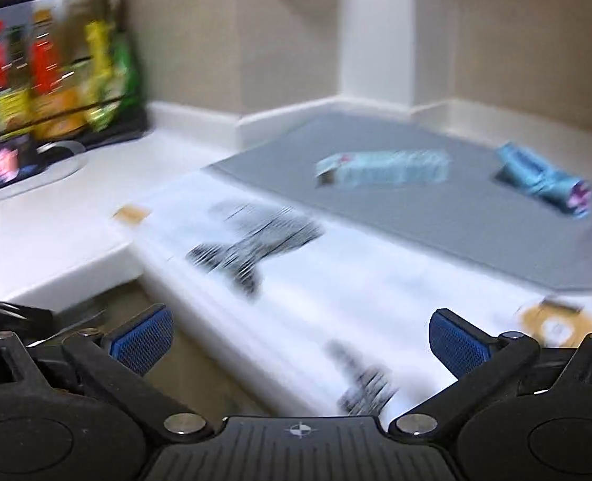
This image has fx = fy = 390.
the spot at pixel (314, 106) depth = 62.5 cm
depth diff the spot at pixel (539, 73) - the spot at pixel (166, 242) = 19.1 cm
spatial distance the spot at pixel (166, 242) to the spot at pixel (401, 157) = 28.0 cm
